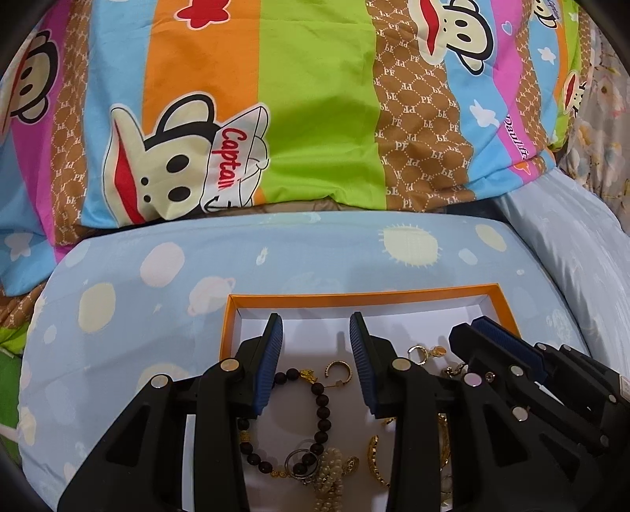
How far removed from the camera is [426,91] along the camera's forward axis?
10.24 inches

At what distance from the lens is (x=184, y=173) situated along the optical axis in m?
0.231

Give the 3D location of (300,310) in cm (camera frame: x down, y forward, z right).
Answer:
(3.9, 17.0, -1.0)

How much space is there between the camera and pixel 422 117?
0.270 metres

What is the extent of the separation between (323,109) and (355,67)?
7.4 cm

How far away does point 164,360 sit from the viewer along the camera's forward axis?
136mm

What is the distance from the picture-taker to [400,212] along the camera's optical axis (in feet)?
0.904

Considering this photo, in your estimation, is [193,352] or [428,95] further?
[428,95]

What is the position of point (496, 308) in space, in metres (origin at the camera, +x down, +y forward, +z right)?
(0.046, 0.164, 0.158)

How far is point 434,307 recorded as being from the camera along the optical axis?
179 millimetres

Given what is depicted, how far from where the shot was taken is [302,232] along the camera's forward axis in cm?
23.3

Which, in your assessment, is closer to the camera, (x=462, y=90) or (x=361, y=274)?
(x=361, y=274)

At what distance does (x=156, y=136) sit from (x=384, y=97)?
0.280 meters

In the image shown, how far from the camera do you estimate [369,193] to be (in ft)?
0.918

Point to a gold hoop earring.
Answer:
[338, 368]

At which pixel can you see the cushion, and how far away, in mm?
[157, 276], 182 mm

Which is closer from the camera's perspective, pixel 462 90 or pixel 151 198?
pixel 151 198

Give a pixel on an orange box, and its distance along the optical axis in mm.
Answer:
(394, 297), 169 mm

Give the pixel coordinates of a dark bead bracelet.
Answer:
(321, 394)

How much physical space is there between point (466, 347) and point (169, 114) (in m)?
0.324

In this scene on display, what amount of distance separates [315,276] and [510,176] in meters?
0.377
